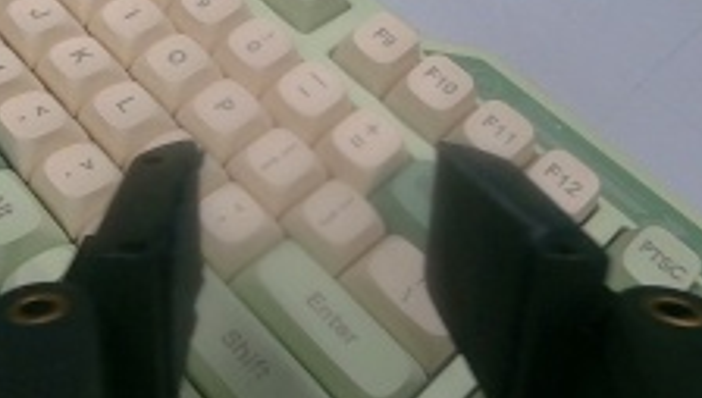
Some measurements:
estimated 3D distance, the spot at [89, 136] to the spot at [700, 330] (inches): 5.1
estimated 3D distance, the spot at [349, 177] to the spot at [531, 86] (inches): 2.6
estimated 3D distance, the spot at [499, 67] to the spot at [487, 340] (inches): 4.8
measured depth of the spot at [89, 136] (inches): 6.1
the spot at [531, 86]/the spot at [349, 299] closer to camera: spot at [349, 299]
